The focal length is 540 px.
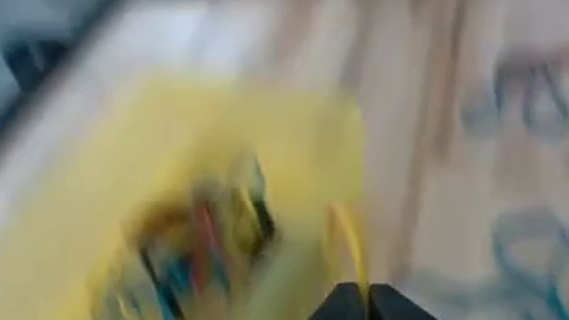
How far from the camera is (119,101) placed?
21.01 inches

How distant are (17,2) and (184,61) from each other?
293.7 cm

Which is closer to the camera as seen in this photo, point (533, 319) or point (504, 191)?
point (533, 319)

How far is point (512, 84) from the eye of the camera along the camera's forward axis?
401 mm

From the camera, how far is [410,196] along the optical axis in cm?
35.2

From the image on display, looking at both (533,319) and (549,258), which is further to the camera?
(549,258)

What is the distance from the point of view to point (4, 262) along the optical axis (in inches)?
15.97

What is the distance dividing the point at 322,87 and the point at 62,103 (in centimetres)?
27.0

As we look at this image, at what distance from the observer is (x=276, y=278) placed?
0.274m

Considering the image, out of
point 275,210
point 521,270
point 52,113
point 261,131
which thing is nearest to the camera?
point 521,270

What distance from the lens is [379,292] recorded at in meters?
0.099

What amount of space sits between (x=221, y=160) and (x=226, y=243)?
10.3 centimetres

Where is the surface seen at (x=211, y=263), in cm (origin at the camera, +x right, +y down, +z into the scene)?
(-4.5, 6.5, 33.5)

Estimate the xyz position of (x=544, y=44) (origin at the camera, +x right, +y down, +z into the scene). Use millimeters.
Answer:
(205, -91, 424)

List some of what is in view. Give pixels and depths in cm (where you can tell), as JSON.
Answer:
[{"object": "yellow band", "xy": [350, 242]}, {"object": "bin", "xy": [29, 275], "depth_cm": 38.0}]

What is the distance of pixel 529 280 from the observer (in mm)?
285

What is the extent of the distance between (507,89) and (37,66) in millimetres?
470

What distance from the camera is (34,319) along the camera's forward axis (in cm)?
36.1
